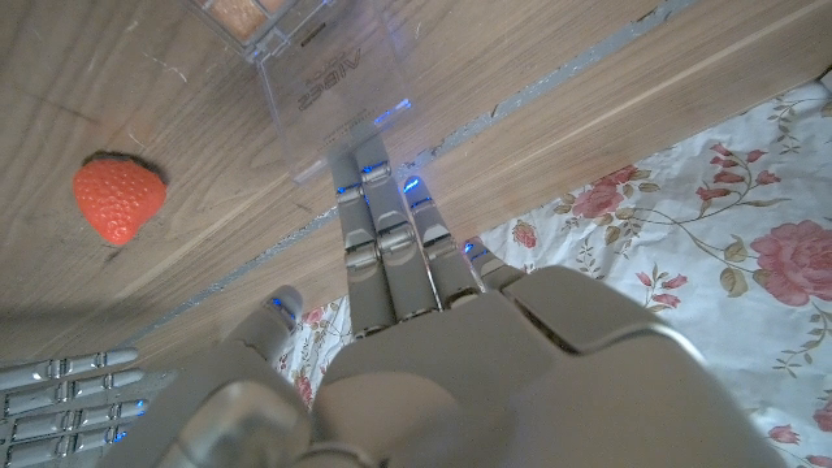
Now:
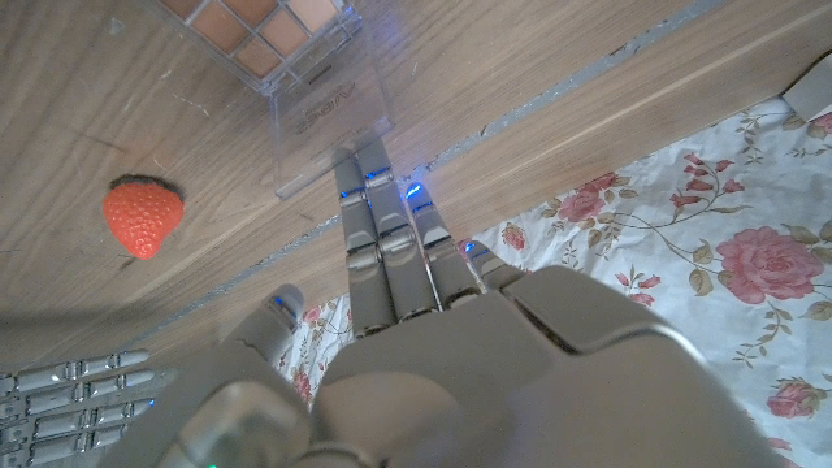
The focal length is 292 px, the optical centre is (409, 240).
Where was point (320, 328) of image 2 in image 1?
[322, 329]
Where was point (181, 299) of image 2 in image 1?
[175, 296]
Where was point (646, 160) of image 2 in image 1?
[668, 152]
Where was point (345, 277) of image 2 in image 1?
[344, 276]
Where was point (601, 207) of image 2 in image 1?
[619, 202]
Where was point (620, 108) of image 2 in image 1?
[645, 89]
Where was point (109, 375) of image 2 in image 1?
[95, 374]
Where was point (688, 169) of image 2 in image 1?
[715, 160]
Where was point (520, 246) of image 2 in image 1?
[531, 244]
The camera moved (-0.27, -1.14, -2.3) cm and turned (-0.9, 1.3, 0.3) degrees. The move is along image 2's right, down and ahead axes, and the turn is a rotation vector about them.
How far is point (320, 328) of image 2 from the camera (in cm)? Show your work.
Same point in image 1: (322, 329)
Lens distortion: small
With the camera's turn undone = (322, 329) rotated by (0.9, -1.3, -0.3) degrees = (316, 325)
Disparity in x = 316 − 320 = -4 px, too small to triangulate
Estimated depth ≈ 65.9 cm
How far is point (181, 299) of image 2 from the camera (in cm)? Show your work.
Same point in image 1: (175, 296)
Lens distortion: small
With the camera's turn undone = (175, 296) rotated by (0.9, -1.3, -0.3) degrees = (165, 294)
Disparity in x = 165 − 181 = -16 px
Pixels from centre = 165 − 409 = -244 px
Depth = (focal length × move right − pixels from centre × move ahead) / disparity = (292 × (-0.27) − (-244) × (-2.3)) / (-16) = (-78.84 − 561.2) / (-16) = -640.04 / (-16) = 40.0 cm
